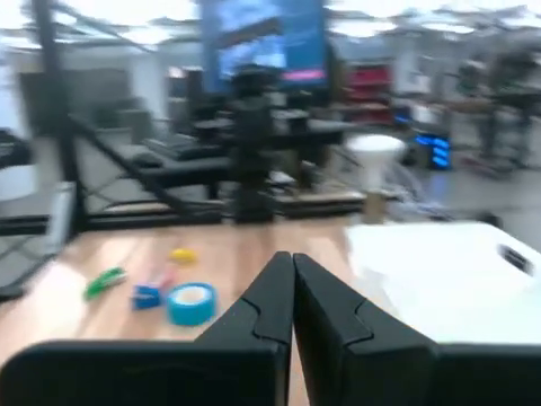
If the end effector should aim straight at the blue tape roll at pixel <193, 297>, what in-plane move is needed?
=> Needs 9.4cm left and 22.2cm down to point at the blue tape roll at pixel <193, 297>.
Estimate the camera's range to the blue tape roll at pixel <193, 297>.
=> Roughly 47.5cm from the viewpoint.
